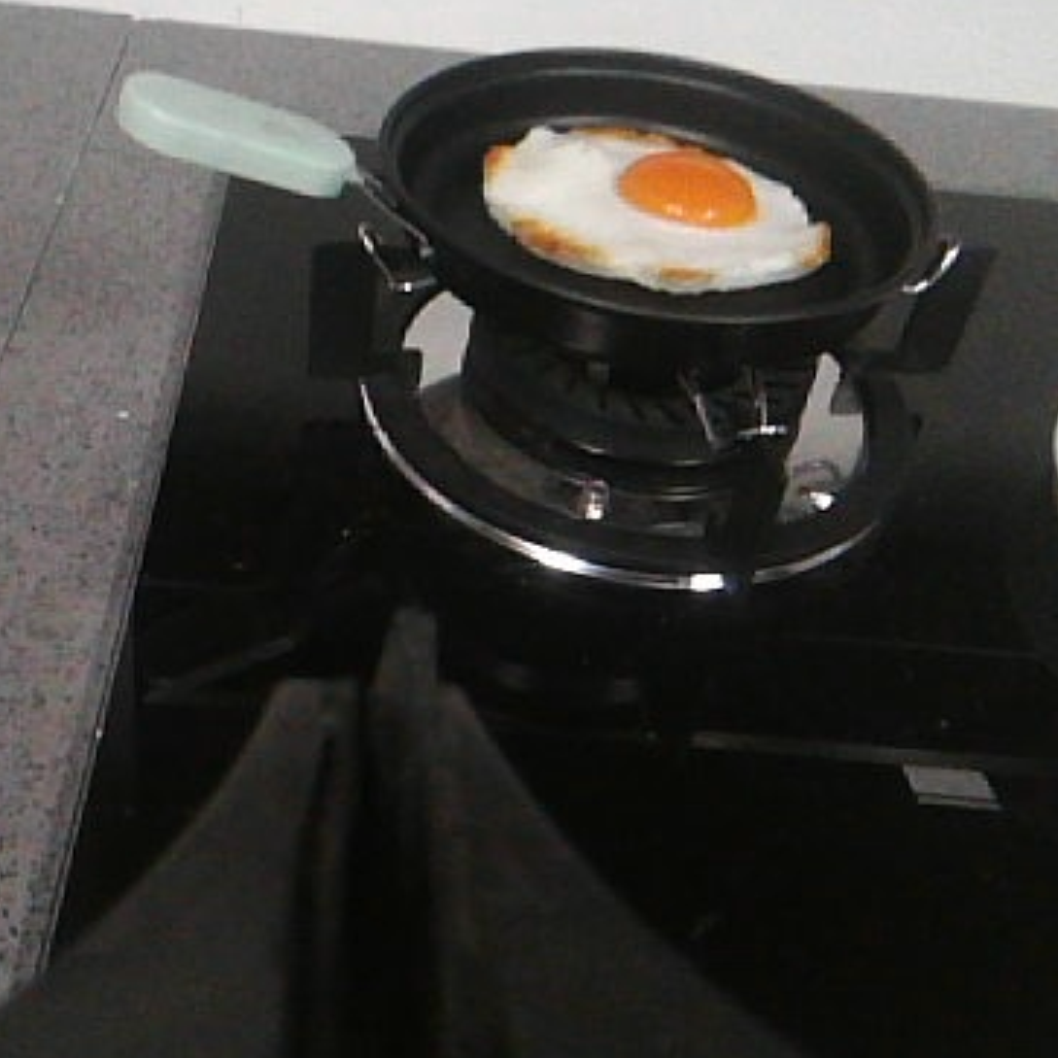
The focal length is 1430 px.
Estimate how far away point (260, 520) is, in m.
0.42
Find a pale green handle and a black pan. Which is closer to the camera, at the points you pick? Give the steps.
Pale green handle: pixel (231, 132), depth ≈ 36.6 cm
Black pan: pixel (657, 88), depth ≈ 48.0 cm
Comparison: 36.6 < 48.0
Closer to the camera: pale green handle
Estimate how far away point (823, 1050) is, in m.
0.31
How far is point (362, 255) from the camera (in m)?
0.42
